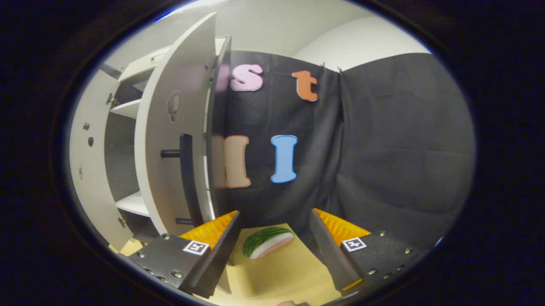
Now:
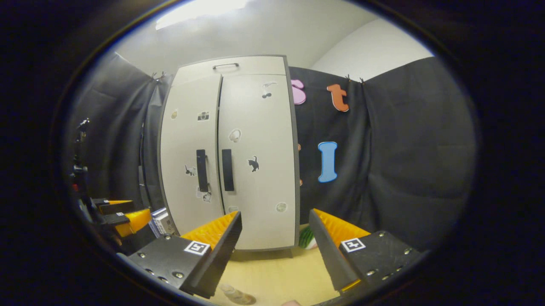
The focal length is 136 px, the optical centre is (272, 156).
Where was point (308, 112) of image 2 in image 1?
[263, 100]
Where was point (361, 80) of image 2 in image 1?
[339, 69]
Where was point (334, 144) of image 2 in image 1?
[292, 139]
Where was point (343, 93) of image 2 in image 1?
[312, 81]
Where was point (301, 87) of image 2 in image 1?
[259, 72]
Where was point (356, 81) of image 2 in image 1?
[332, 70]
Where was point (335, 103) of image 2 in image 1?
[300, 91]
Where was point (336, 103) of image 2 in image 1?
[301, 91]
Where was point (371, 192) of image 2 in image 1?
[339, 196]
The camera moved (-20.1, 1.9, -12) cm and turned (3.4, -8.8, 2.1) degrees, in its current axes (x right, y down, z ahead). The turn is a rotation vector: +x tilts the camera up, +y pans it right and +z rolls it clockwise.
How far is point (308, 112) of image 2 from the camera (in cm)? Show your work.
Same point in image 1: (263, 100)
Lens distortion: too large to triangulate
Depth by eye ~ 86.6 cm
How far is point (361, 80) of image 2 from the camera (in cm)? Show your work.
Same point in image 1: (339, 69)
Lens distortion: too large to triangulate
Depth by eye ~ 93.9 cm
